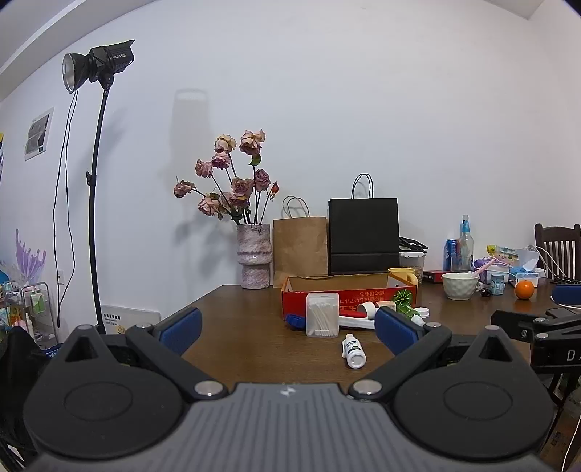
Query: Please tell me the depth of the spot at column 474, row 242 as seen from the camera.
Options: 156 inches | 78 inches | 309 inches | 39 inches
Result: 39 inches
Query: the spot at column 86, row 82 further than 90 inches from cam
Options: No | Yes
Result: No
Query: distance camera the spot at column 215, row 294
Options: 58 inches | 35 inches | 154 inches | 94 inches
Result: 35 inches
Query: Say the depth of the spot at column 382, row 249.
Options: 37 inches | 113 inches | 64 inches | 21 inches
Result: 37 inches
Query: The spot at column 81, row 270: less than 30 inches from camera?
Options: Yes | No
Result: No
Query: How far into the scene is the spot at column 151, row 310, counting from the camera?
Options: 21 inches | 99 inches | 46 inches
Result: 46 inches
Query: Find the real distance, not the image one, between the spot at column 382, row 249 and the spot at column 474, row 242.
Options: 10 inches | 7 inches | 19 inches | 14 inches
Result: 19 inches
